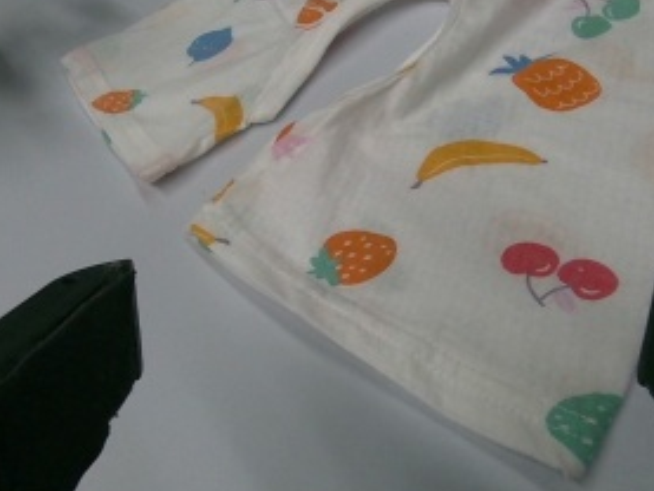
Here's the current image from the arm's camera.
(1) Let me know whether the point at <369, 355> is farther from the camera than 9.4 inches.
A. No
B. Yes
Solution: A.
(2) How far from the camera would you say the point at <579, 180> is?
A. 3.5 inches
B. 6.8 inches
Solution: B.
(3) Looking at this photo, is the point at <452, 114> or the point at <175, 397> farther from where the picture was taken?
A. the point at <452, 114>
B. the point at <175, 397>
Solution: A.
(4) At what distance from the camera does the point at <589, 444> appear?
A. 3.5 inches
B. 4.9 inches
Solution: B.
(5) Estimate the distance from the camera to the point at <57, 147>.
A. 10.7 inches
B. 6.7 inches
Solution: A.
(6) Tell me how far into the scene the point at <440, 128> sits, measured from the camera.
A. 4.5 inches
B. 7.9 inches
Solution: B.
